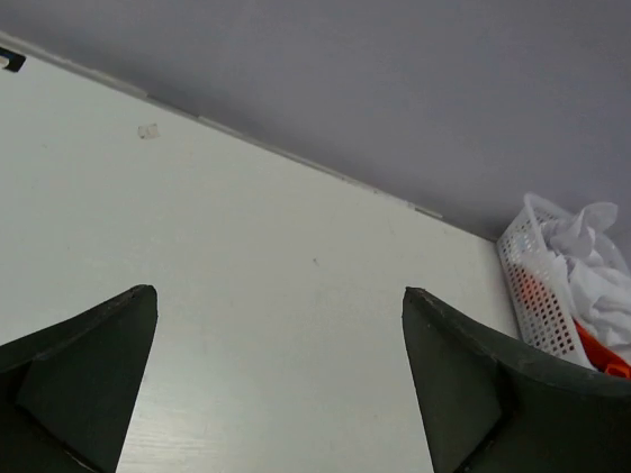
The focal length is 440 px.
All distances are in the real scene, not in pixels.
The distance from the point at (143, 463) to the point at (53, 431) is 12 inches.
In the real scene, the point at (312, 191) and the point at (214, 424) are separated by 14 inches, point to point.
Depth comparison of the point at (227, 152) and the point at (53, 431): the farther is the point at (227, 152).
